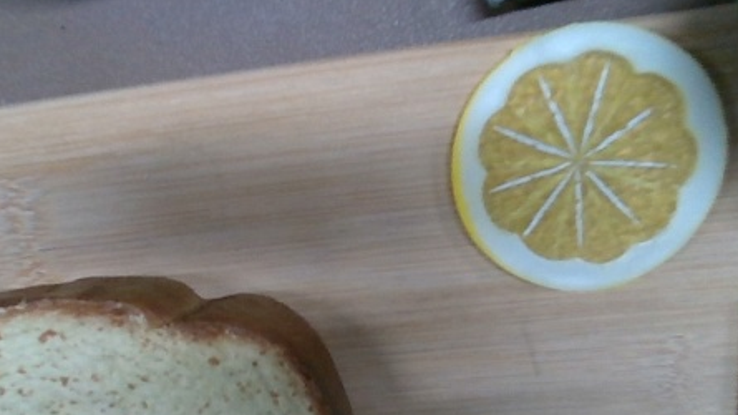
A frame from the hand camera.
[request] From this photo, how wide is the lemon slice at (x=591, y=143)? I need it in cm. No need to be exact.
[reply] Around 6 cm, I'd say.
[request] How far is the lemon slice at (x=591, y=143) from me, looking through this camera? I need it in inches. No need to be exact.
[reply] 6 in.
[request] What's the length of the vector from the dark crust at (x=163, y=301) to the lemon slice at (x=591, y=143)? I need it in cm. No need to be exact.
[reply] About 10 cm.
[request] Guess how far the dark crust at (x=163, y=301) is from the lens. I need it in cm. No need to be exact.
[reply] The dark crust at (x=163, y=301) sits about 15 cm away.
